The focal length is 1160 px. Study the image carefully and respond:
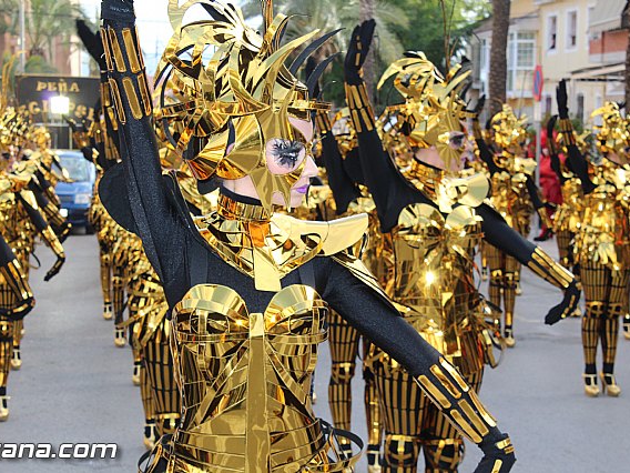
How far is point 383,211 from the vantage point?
5976mm

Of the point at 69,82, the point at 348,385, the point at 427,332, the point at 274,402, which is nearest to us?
the point at 274,402

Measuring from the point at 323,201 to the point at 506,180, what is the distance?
5.39 meters

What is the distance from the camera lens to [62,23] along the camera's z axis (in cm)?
5762

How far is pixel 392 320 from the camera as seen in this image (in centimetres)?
374

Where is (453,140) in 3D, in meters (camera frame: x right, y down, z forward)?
(0.74, -0.51, 6.24)

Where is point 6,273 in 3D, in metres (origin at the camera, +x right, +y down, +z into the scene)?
(-1.76, 0.21, 6.62)

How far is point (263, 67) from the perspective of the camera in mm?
3550

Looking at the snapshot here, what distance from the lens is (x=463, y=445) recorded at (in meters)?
5.92

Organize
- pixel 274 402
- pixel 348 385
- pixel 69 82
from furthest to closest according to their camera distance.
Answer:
pixel 69 82 → pixel 348 385 → pixel 274 402

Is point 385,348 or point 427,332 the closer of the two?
point 385,348

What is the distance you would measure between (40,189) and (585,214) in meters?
5.23

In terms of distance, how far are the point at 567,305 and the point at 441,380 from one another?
7.67 feet

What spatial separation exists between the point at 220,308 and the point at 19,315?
3470 millimetres

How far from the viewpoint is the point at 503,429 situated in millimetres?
8847

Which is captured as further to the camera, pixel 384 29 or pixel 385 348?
pixel 384 29

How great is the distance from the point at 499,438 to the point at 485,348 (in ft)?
7.99

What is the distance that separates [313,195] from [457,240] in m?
3.06

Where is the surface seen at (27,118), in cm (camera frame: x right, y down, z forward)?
(-574, -236, 2314)

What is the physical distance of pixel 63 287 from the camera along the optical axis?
18.6 metres

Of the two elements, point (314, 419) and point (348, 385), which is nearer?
point (314, 419)

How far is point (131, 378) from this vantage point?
10.8 m

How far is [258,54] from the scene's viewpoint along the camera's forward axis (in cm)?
361
